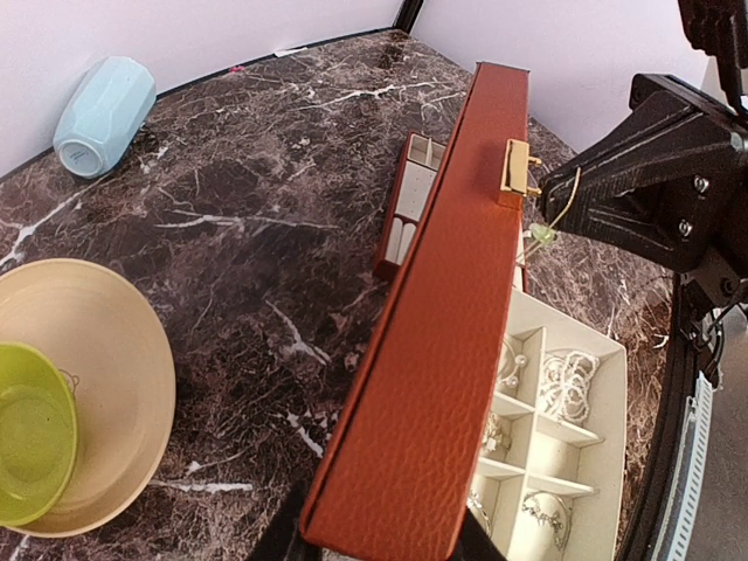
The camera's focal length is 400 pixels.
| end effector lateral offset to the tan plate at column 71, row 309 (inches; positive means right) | -9 |
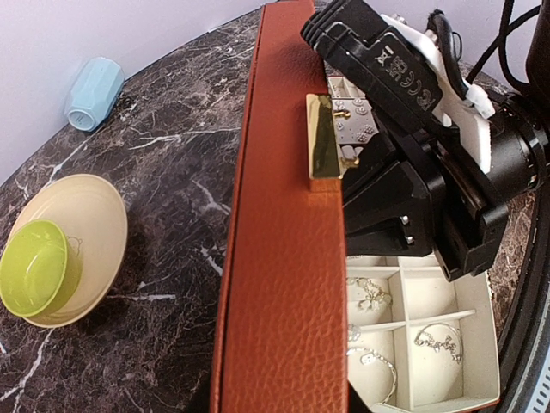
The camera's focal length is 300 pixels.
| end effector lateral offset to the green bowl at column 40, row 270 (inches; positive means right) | -11 |
